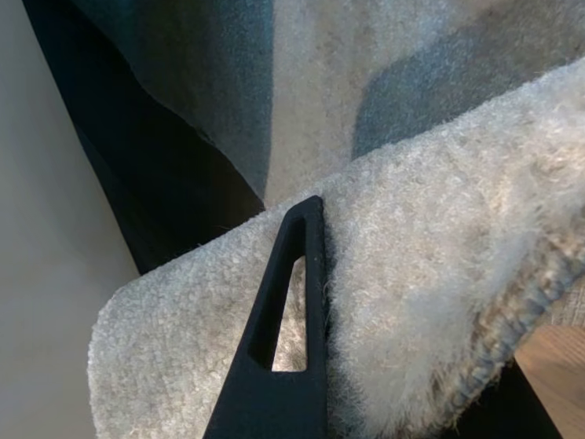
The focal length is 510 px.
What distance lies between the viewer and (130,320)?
0.580ft

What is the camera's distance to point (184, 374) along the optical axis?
153 millimetres

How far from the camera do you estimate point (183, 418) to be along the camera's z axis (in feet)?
0.48

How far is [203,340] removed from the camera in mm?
152

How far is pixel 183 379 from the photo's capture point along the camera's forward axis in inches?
6.00

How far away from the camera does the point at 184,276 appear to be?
16.6 cm

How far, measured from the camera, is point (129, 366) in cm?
17.0

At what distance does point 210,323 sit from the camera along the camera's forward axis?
15.2cm

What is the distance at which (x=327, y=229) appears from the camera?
4.95 inches
